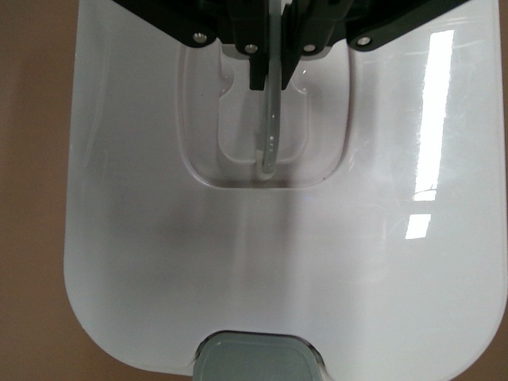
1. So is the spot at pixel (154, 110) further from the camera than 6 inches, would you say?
yes
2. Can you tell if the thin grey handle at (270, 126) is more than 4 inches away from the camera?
yes
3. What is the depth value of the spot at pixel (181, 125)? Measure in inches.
around 8.8 inches
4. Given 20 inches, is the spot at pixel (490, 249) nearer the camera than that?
yes
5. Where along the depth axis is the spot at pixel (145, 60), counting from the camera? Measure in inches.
around 9.0 inches
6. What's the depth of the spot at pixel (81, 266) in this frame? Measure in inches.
around 8.6 inches
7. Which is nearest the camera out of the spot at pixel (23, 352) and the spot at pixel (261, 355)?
the spot at pixel (261, 355)
